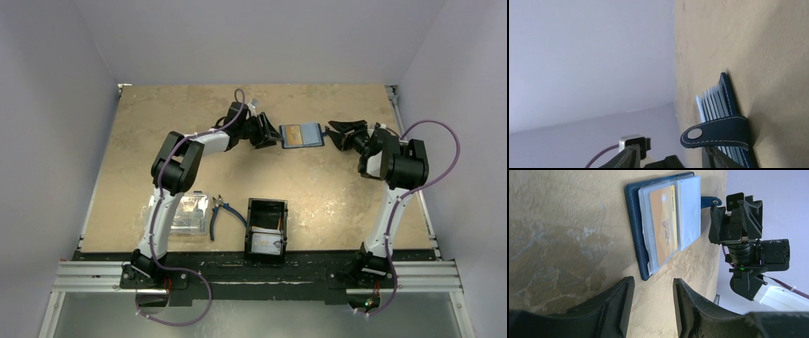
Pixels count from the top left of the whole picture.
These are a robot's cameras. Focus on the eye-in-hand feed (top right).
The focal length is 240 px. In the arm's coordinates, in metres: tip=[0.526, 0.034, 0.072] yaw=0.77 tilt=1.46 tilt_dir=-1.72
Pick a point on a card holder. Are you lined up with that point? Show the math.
Card holder: pixel (727, 98)
Spot straight below the gripper: (762, 140)
Error right in the image ≈ -0.034 m
Error up in the image ≈ -0.027 m (measured in the arm's xy plane; from this camera angle, the point appears above the landing spot)
Image right, in the arm's axes = (cos(yaw), sin(yaw)) = (cos(0.77), sin(0.77)) = (0.718, 0.696)
Image up, in the arm's axes = (-sin(yaw), cos(yaw)) = (-0.696, 0.718)
Move = error right × image right + error up × image up = -0.034 × (0.718, 0.696) + (-0.027) × (-0.696, 0.718) = (-0.006, -0.043) m
New position = tip + move = (0.526, 0.034) + (-0.006, -0.043) = (0.520, -0.009) m
Length of the move = √((-0.006)² + (-0.043)²) = 0.043 m
Lined up (within 0.02 m)? 0.043 ≥ 0.02, so no
